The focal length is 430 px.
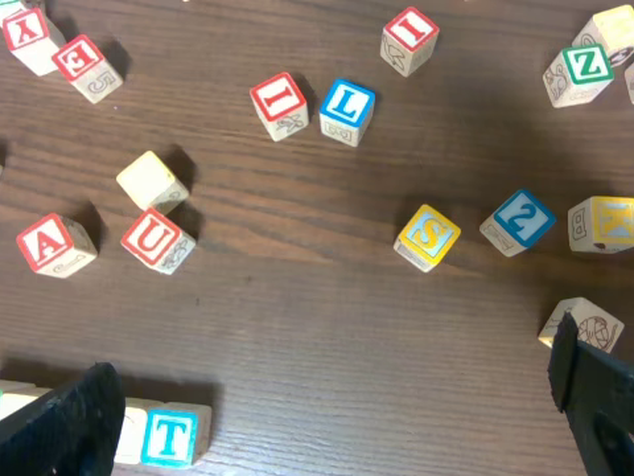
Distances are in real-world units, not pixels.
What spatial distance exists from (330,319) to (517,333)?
12.4 cm

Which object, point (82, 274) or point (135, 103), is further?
point (135, 103)

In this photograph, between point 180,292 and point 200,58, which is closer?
point 180,292

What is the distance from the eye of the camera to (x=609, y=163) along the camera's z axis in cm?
30.4

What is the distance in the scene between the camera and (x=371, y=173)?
31.1 centimetres

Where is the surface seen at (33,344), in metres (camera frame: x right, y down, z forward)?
(-0.194, 0.073, 0.297)

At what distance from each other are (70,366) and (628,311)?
37.6cm

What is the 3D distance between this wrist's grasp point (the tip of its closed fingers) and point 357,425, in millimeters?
199

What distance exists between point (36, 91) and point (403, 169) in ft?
0.970

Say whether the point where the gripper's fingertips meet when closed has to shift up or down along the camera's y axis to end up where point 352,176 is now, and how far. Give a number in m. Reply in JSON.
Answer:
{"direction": "up", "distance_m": 0.079}

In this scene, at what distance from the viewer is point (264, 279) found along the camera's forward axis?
11.72 inches

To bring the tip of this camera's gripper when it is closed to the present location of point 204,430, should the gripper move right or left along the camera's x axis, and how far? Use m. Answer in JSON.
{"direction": "left", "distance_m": 0.071}

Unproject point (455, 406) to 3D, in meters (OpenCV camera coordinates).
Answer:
(0.089, 0.108, 0.272)

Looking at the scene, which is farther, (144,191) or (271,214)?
(271,214)

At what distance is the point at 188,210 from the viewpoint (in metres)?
0.313

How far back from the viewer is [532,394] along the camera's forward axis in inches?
10.65

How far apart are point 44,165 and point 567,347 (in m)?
0.361

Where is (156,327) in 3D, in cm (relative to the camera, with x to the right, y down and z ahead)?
(-10.9, 6.1, 29.5)

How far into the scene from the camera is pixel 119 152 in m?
0.327

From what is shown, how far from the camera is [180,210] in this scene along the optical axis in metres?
0.313

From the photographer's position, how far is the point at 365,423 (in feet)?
0.895

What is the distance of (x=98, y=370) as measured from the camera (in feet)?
0.290

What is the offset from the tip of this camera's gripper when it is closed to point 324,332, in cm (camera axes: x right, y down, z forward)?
(0.3, 2.9, 19.2)

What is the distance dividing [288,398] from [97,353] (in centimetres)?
13.4

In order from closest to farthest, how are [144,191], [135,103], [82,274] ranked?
[144,191] → [82,274] → [135,103]

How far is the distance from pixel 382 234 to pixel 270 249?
79 millimetres

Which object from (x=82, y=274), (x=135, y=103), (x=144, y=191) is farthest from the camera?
(x=135, y=103)
